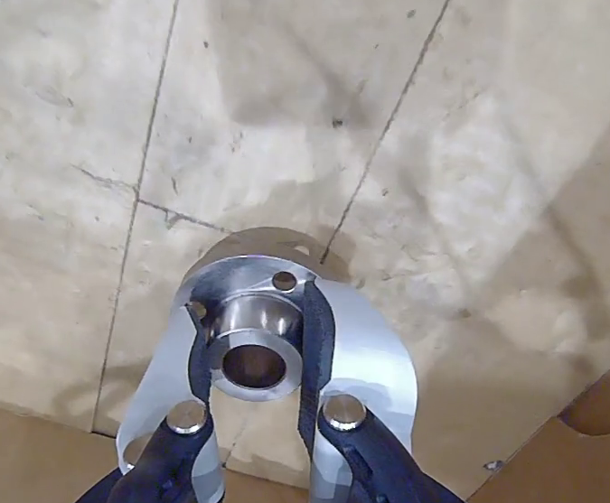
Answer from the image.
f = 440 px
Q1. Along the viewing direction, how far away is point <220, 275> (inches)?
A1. About 9.0 inches from the camera.

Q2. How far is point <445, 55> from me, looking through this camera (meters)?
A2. 0.266 meters from the camera.

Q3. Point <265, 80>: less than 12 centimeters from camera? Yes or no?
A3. no

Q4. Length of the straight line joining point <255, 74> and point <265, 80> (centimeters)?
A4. Best guess: 0.7 centimeters.

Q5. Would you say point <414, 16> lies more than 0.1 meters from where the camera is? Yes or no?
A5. yes

